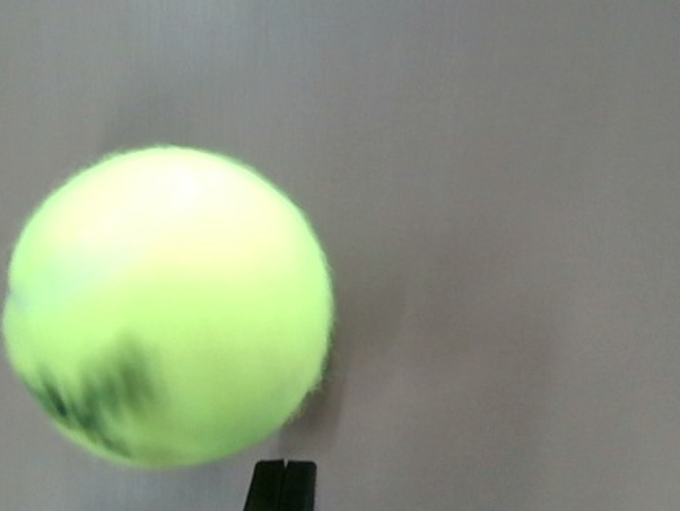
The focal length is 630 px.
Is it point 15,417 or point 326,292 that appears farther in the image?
point 15,417

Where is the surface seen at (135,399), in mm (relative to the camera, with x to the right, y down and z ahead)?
(-38, 27, 116)

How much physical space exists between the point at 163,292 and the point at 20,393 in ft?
0.248

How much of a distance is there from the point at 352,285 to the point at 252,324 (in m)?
0.050

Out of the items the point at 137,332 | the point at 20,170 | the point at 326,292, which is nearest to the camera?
the point at 137,332

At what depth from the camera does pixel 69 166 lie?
0.509 feet

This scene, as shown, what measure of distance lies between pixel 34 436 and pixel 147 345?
0.235 ft

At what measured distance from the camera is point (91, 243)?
0.373 feet

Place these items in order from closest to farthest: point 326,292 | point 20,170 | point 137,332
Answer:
point 137,332 < point 326,292 < point 20,170

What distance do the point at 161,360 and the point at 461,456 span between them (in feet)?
0.309

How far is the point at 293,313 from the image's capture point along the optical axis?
0.124 m

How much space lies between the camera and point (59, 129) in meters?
0.154

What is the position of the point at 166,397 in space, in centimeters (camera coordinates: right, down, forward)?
(-3.2, 2.7, 11.7)

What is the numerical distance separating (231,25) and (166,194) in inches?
2.36

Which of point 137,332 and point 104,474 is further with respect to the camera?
point 104,474

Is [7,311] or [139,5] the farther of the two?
[139,5]

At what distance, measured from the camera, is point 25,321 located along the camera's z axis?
116 mm

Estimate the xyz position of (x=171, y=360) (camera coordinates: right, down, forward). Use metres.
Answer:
(-0.031, 0.019, 0.115)

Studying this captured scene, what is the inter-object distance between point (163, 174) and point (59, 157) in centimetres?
5.1

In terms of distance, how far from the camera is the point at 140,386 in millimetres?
115

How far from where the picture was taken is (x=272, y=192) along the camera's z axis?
13.1cm

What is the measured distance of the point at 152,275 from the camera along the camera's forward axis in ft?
0.371

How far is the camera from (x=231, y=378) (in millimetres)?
119
